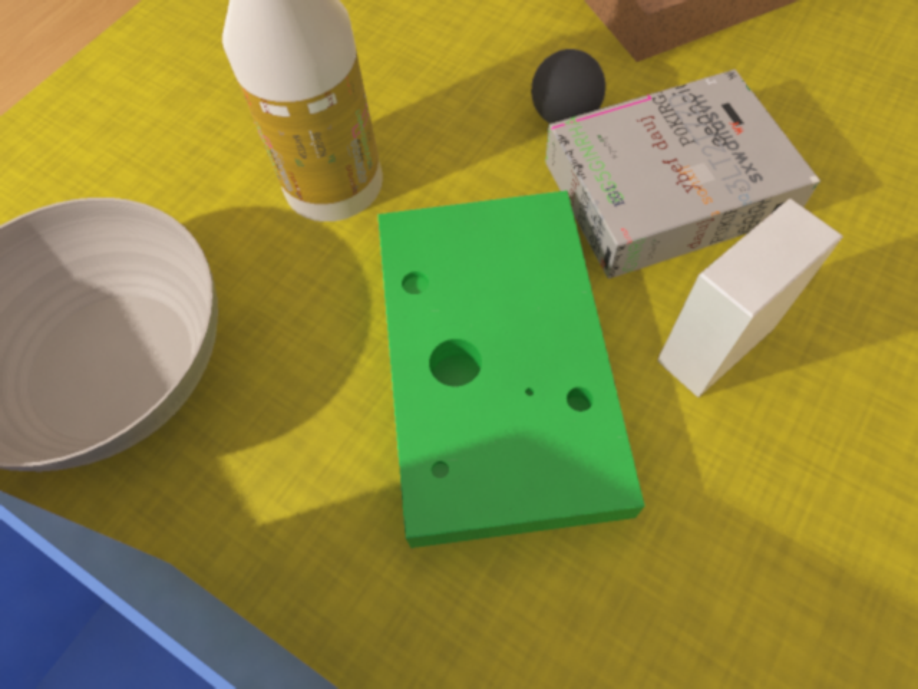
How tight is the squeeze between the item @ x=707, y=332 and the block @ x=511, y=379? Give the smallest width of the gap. Roughly 3cm.
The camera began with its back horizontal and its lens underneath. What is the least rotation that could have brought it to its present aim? Roughly 27°.
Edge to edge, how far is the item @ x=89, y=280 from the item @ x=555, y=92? Roughly 20cm.
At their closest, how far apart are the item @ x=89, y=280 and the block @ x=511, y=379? Roughly 8cm.
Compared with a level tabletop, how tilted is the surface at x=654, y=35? Roughly 90°.
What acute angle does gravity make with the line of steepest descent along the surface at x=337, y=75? Roughly 0°.
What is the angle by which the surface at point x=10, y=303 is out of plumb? Roughly 36°.
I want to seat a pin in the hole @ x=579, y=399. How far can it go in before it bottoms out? Roughly 1cm.
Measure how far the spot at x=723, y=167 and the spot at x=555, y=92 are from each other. Roughly 10cm.
